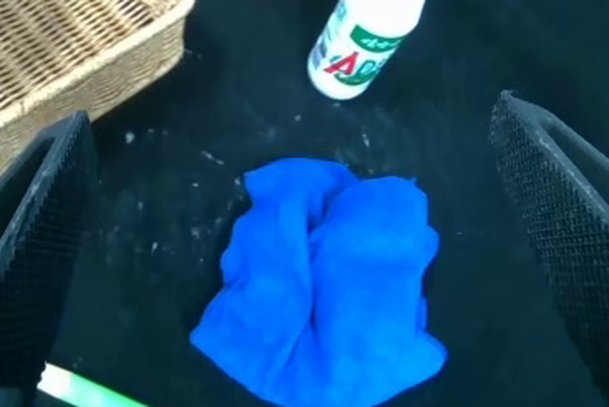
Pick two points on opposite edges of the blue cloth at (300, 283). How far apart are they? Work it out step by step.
Physical size ~ 12.6 cm
Edges: (221, 265), (425, 312)
Apparent size = sqrt((425 - 221)**2 + (312 - 265)**2) = 209 px
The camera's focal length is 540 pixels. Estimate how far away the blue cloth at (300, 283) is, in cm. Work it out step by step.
Distance = focal length * physical size / apparent size = 540 * 12.6 / 209 = 32.6 cm
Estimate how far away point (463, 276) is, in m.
0.381
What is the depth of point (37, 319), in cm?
8.7
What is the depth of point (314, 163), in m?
0.375
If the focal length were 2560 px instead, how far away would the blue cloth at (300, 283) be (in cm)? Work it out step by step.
Distance = focal length * physical size / apparent size = 2560 * 12.6 / 209 = 154.3 cm
